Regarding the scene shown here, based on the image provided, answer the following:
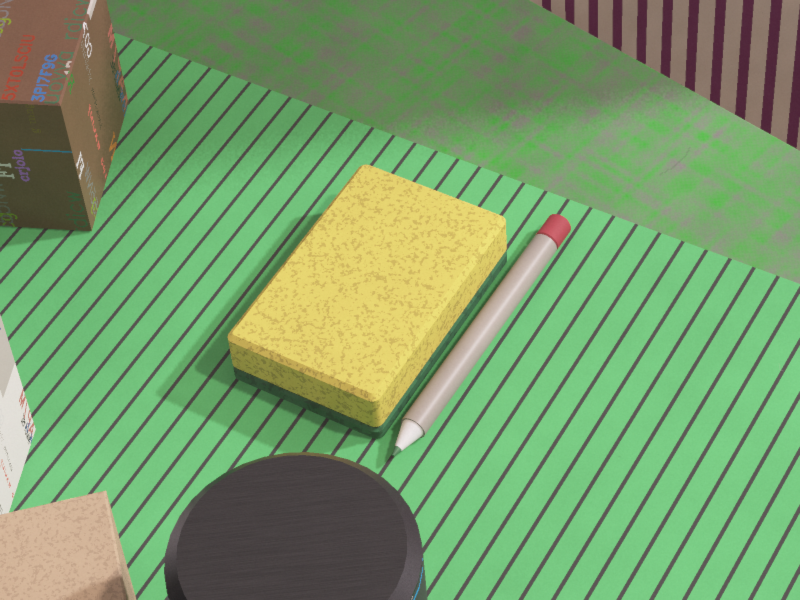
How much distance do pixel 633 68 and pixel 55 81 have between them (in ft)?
0.78

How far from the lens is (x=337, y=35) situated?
3.104 ft

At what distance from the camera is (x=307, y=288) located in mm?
826

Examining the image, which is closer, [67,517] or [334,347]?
[67,517]

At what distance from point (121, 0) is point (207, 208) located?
0.422 ft

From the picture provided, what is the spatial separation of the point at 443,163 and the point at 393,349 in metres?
0.12

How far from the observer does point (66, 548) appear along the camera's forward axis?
709mm

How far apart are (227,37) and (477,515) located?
26.3 centimetres

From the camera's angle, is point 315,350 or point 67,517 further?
point 315,350

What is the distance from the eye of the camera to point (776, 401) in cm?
81.1

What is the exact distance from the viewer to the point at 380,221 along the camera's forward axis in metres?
0.84

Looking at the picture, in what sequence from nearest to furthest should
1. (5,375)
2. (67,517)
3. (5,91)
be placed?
(67,517) < (5,375) < (5,91)

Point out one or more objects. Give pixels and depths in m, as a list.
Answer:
- sponge [369,300]: 0.820 m

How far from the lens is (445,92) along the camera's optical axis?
0.92 metres

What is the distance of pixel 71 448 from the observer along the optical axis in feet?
2.68

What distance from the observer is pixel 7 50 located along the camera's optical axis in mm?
850

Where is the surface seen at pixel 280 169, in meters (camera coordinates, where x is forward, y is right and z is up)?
(0.899, -0.047, 0.051)

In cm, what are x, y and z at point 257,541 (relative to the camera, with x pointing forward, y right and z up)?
(65.4, -4.1, -6.9)
